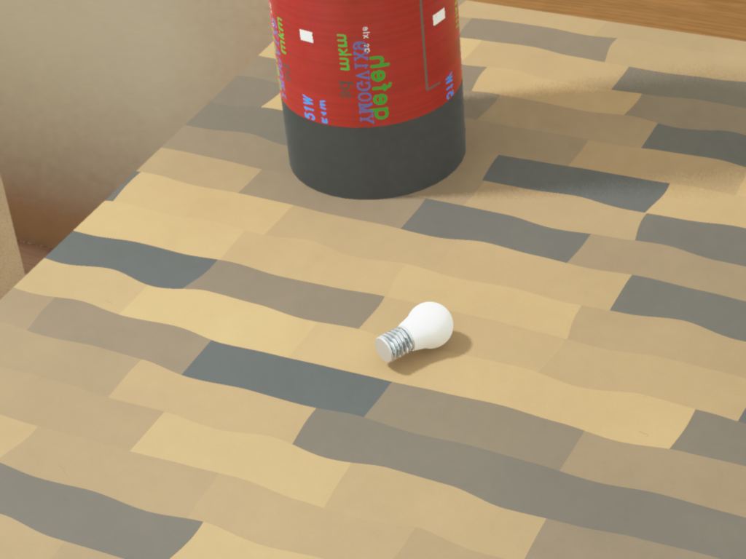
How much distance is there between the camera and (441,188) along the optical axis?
83.4 centimetres

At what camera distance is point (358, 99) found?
799 mm

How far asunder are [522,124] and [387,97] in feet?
0.335

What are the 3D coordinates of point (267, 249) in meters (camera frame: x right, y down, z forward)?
(-0.049, -0.014, 0.804)

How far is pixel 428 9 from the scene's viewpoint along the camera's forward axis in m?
0.786

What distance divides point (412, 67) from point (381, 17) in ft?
0.103

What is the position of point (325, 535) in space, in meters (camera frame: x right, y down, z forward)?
(-0.018, 0.095, 0.649)

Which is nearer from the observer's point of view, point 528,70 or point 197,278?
point 197,278

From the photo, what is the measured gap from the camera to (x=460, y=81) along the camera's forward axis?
2.732ft

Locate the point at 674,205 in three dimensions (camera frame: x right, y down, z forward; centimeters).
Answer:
(13.9, -3.4, 80.6)

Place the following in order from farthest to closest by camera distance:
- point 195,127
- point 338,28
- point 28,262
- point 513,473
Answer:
point 28,262
point 195,127
point 338,28
point 513,473

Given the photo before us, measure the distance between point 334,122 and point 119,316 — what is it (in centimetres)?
13.5

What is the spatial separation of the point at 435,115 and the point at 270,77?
5.86 inches

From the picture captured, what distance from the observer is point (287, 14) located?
79.1 cm

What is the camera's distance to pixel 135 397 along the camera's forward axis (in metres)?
0.724

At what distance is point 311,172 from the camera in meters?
0.837

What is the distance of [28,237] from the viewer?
96.25 inches

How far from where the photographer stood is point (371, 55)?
786mm

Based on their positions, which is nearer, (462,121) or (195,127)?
(462,121)

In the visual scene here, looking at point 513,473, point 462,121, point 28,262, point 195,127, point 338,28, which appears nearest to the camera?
point 513,473

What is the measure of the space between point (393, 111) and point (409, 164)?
0.101 ft

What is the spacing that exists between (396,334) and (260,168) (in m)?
0.175
